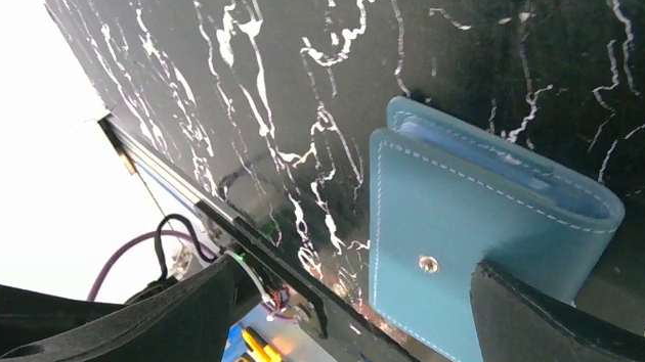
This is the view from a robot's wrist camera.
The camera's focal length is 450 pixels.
Is the blue card holder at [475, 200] to your left, gripper-wise?
[A] Yes [B] No
Answer:
B
From the fingertips, how far forward (along the gripper axis) is the blue card holder? Answer in cm.
Answer:
0.6 centimetres.
